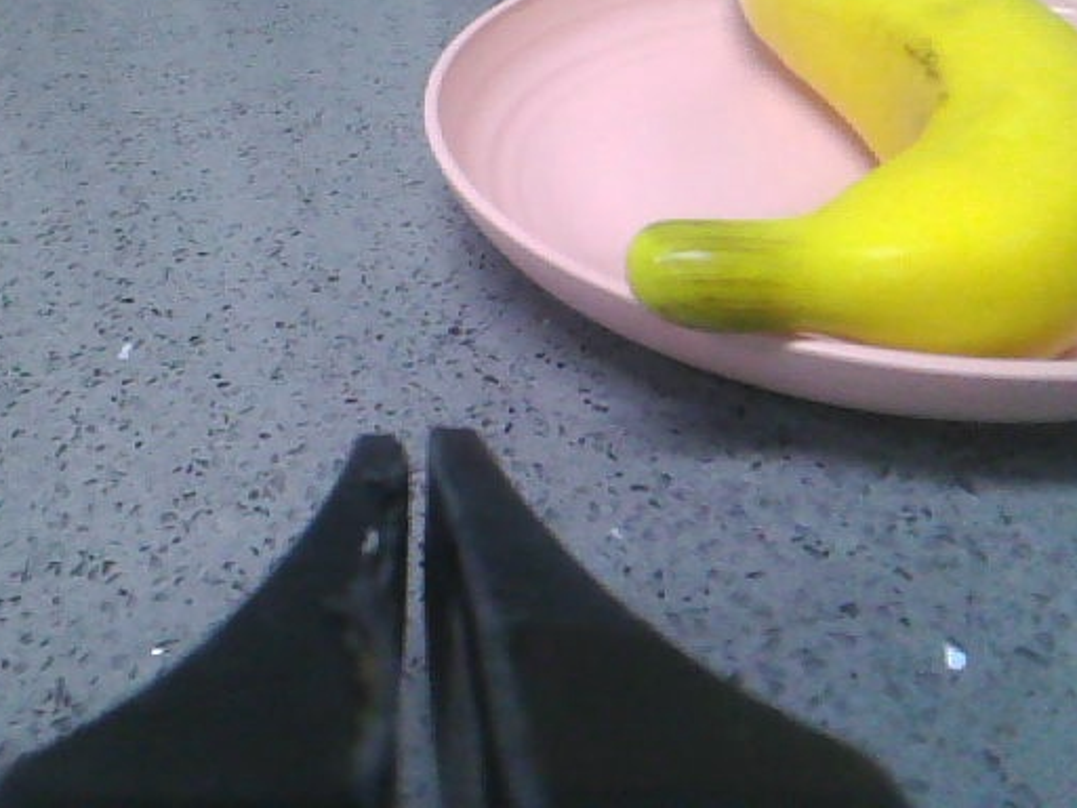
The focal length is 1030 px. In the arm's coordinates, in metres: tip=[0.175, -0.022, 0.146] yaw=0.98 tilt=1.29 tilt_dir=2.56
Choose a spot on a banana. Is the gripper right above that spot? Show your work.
Banana: pixel (926, 144)
Where the gripper would land: (411, 760)
Error right in the picture ≈ 0.091 m
Error up in the picture ≈ 0.084 m
Picture right, in the arm's axes = (cos(yaw), sin(yaw)) = (cos(0.98), sin(0.98)) = (0.557, 0.830)
Picture up, in the arm's axes = (-sin(yaw), cos(yaw)) = (-0.830, 0.557)
Move = error right × picture right + error up × picture up = 0.091 × (0.557, 0.830) + 0.084 × (-0.830, 0.557) = (-0.019, 0.122) m
New position = tip + move = (0.175, -0.022) + (-0.019, 0.122) = (0.156, 0.100) m
Length of the move = √((-0.019)² + 0.122²) = 0.123 m
Lined up (within 0.02 m)? 0.123 ≥ 0.02, so no
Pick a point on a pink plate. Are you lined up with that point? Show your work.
Pink plate: pixel (577, 114)
Where the gripper would land: (411, 760)
Error right in the picture ≈ 0.046 m
Error up in the picture ≈ 0.173 m
Picture right, in the arm's axes = (cos(yaw), sin(yaw)) = (cos(0.98), sin(0.98)) = (0.557, 0.830)
Picture up, in the arm's axes = (-sin(yaw), cos(yaw)) = (-0.830, 0.557)
Move = error right × picture right + error up × picture up = 0.046 × (0.557, 0.830) + 0.173 × (-0.830, 0.557) = (-0.118, 0.135) m
New position = tip + move = (0.175, -0.022) + (-0.118, 0.135) = (0.057, 0.113) m
Length of the move = √((-0.118)² + 0.135²) = 0.179 m
Lined up (within 0.02 m)? 0.179 ≥ 0.02, so no
